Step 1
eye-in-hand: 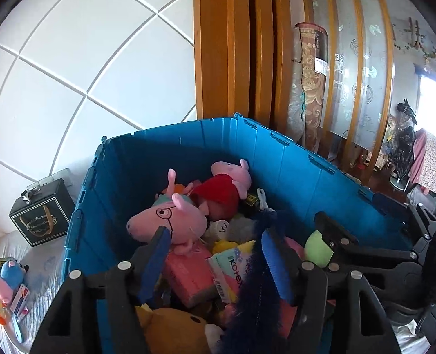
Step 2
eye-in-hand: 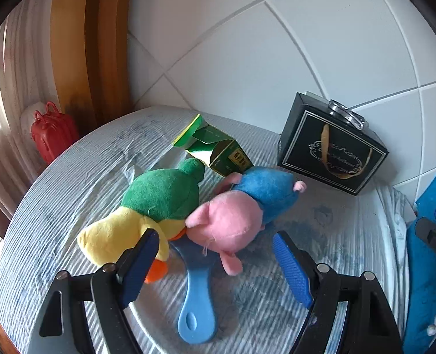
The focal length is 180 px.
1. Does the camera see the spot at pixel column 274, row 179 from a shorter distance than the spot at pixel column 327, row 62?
yes
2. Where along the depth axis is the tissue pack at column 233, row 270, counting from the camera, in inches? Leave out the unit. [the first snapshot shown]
8.0
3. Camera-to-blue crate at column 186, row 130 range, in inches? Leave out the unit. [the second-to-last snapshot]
19.1
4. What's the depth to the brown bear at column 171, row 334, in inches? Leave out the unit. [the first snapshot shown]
5.0
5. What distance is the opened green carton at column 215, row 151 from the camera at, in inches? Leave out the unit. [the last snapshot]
8.5
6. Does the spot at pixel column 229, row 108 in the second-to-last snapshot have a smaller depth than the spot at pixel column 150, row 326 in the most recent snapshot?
no
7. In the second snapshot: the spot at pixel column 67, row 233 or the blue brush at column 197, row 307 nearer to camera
blue brush at column 197, row 307
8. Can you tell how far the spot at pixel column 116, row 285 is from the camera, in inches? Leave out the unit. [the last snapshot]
2.3
